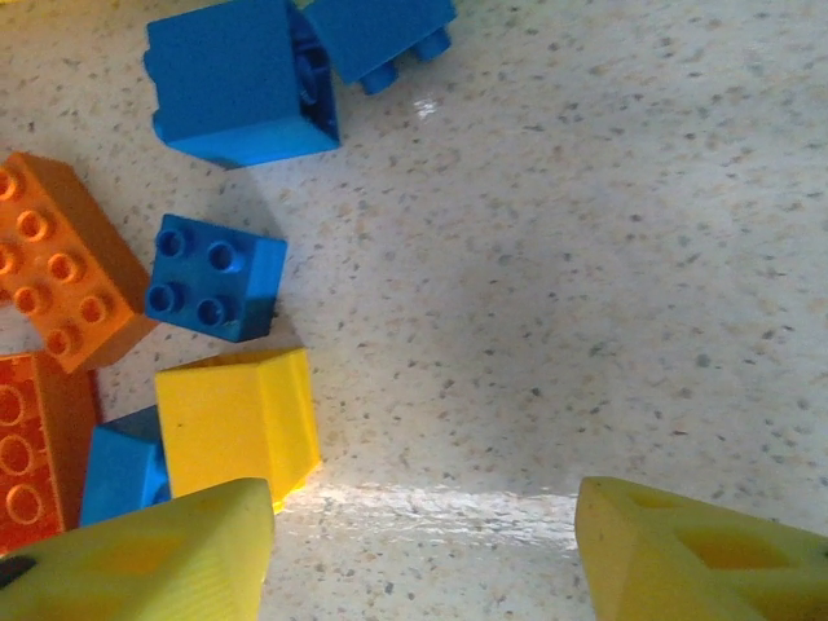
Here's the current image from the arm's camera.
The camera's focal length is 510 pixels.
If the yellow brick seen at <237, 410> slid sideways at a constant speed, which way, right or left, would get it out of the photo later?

right

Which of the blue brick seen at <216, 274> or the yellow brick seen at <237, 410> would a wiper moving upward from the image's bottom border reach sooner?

the yellow brick

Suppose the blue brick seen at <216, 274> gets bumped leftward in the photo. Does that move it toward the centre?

no

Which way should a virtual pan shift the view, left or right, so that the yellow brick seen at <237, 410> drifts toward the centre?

left

